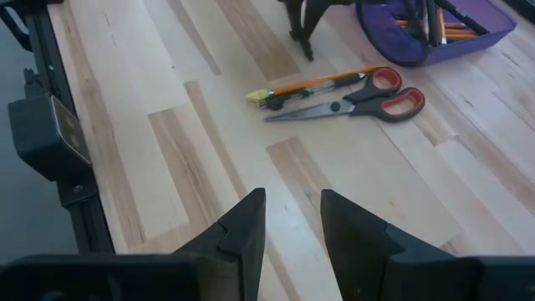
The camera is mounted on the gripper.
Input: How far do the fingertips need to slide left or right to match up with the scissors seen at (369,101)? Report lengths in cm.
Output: 10.0 cm to the right
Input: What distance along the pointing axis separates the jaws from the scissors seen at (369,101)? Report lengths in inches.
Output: 8.2 in
